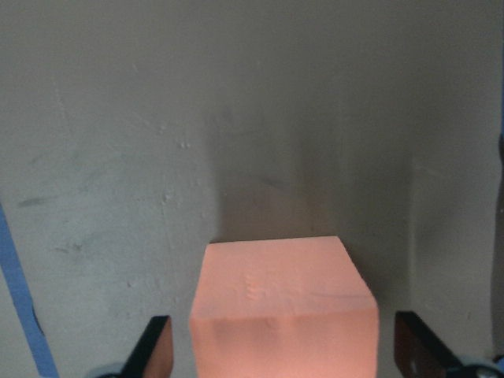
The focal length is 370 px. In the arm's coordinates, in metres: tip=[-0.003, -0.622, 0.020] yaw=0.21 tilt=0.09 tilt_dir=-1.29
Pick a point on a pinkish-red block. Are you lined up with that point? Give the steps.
Pinkish-red block: at (284, 309)
Where the gripper would land: (277, 298)
Gap right in the picture ≈ -0.001 m
Gap up in the picture ≈ 0.027 m (measured parallel to the ground, though from here the point appears below the landing spot)
Picture right, in the arm's axes = (cos(yaw), sin(yaw)) = (cos(0.21), sin(0.21)) = (0.978, 0.208)
Picture up, in the arm's axes = (-sin(yaw), cos(yaw)) = (-0.208, 0.978)
Move = gap right × picture right + gap up × picture up = -0.001 × (0.978, 0.208) + 0.027 × (-0.208, 0.978) = (-0.007, 0.026) m
Target = tip + move = (-0.003, -0.622) + (-0.007, 0.026) = (-0.010, -0.596) m
Length of the move = √((-0.007)² + 0.026²) = 0.027 m
Lined up (within 0.02 m)? 0.027 ≥ 0.02, so no
